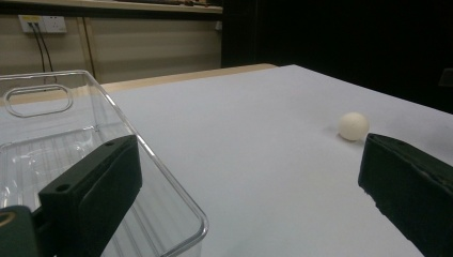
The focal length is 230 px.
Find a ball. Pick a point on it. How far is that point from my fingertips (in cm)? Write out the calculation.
Where the fingertips would meet: at (246, 144), depth ≈ 11.4 cm
Ball: at (353, 125), depth ≈ 31.1 cm
Forward = object depth - fingertip depth = 31.1 - 11.4 = 19.7 cm
Right of the fingertips ≈ 16.1 cm
Down from the fingertips ≈ -1.1 cm
Distance = √(forward² + right² + down²) = √(19.7² + 16.1² + (-1.1)²) = 25.5 cm
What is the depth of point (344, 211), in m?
0.217
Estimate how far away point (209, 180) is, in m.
0.236
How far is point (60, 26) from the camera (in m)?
1.171
